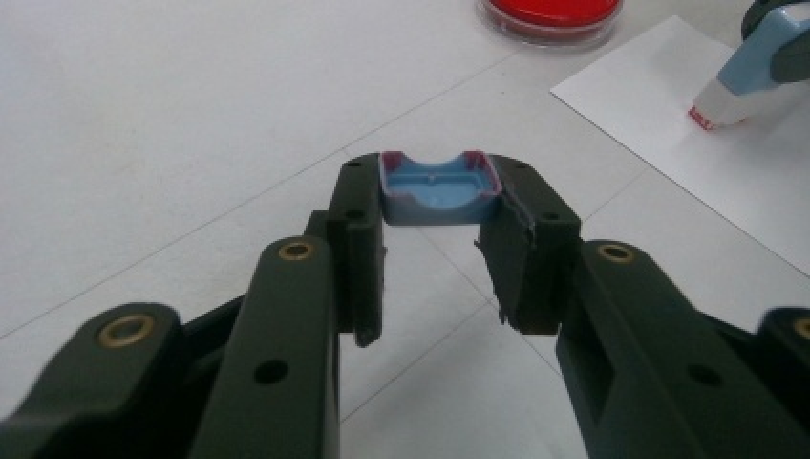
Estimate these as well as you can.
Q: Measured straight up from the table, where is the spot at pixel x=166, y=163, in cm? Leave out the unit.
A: 0.0
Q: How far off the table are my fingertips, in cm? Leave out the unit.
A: 4.9
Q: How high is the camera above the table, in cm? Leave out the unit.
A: 13.7
